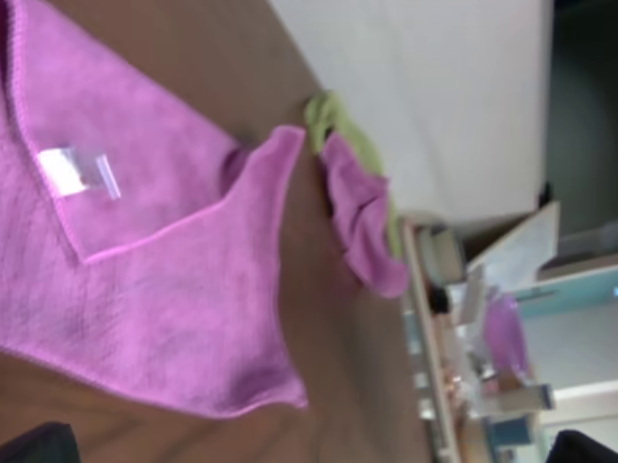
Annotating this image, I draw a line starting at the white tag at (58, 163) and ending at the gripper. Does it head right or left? right
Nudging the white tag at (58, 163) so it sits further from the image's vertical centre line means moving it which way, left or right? left
